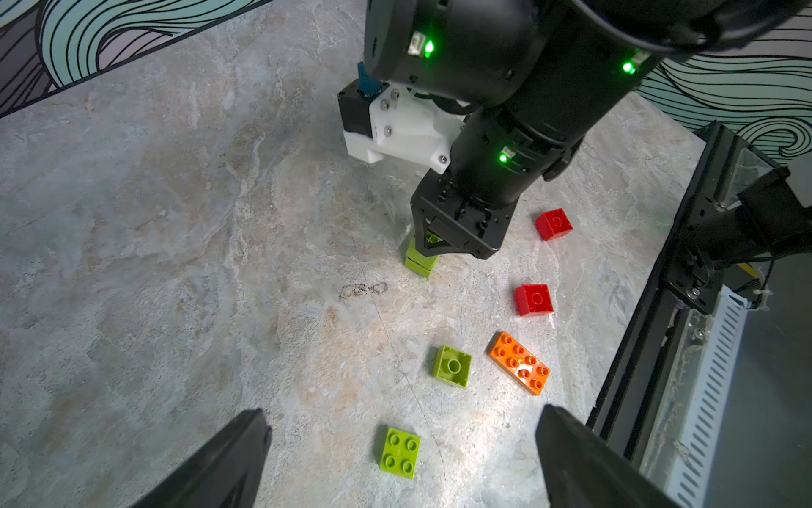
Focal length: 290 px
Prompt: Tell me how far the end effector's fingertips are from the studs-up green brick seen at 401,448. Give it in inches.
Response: 8.2

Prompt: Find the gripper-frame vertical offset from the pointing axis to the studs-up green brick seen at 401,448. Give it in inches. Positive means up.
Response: -7.1

